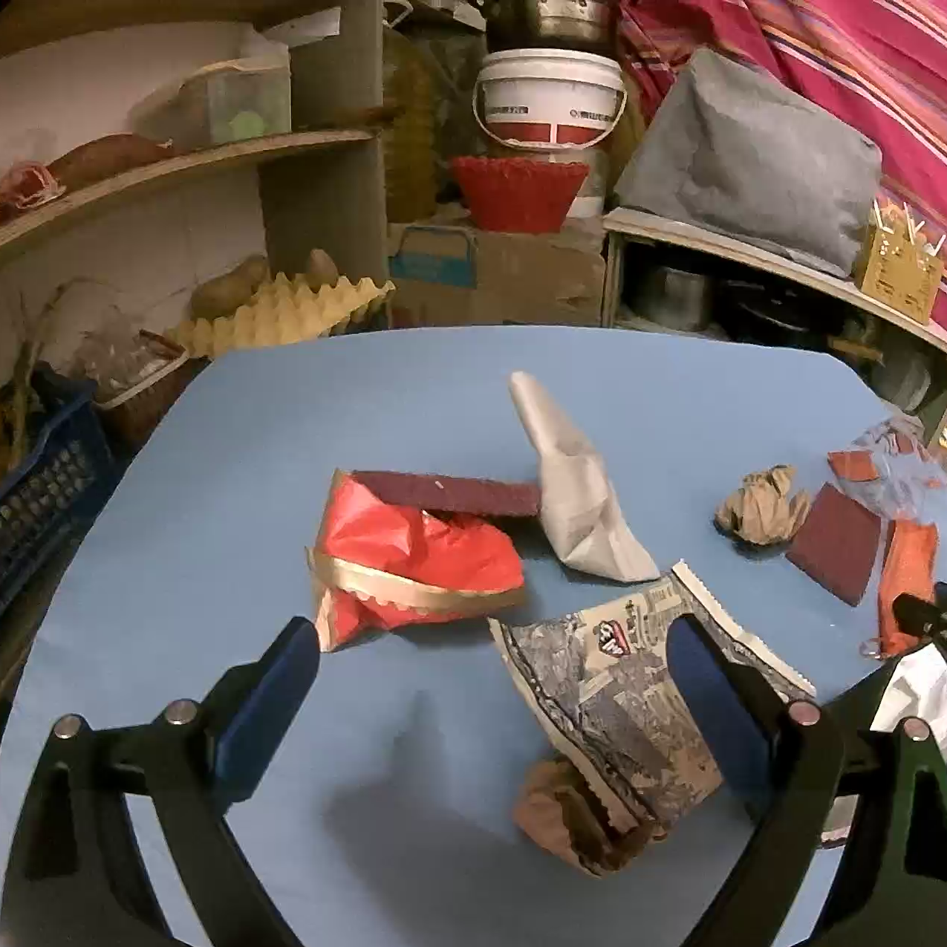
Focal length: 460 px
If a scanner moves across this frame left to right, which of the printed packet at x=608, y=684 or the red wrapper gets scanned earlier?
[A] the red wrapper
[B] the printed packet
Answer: A
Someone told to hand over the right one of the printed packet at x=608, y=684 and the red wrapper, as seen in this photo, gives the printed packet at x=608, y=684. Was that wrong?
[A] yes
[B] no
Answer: B
